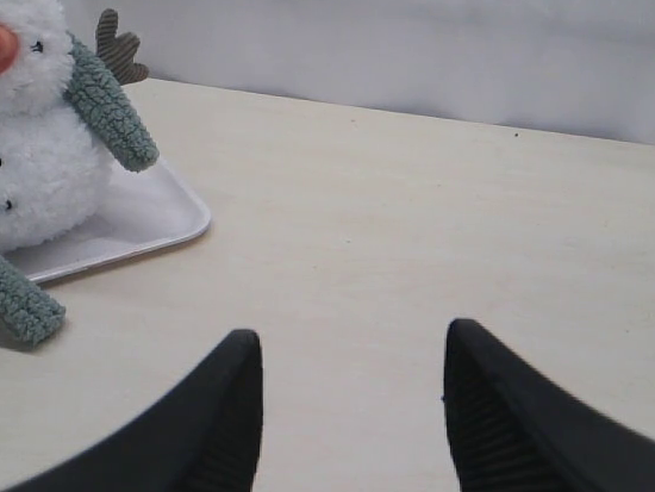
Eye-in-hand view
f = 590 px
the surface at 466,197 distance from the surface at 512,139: 15.8 centimetres
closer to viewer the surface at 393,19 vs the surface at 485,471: the surface at 485,471
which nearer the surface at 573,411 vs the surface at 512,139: the surface at 573,411
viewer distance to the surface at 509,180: 57.7 centimetres
